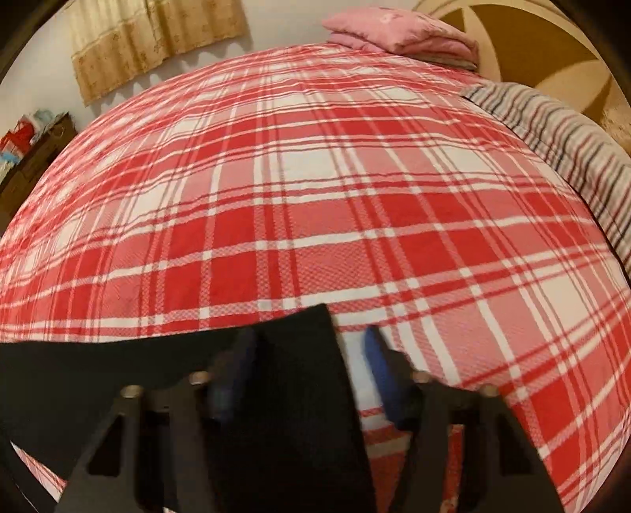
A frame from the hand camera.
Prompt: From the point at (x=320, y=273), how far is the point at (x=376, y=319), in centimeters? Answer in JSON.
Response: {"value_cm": 4.5}

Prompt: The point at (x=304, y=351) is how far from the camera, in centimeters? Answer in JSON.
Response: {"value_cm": 11.7}

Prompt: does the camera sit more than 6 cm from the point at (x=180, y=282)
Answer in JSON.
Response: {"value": true}

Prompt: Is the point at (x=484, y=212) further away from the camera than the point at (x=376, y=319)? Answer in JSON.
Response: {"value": true}

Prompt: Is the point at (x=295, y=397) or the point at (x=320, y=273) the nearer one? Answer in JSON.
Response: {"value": "point at (x=295, y=397)"}

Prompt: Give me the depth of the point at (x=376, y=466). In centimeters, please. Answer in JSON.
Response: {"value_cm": 8.1}

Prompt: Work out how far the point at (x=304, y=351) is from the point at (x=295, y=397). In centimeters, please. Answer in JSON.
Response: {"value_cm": 2.4}

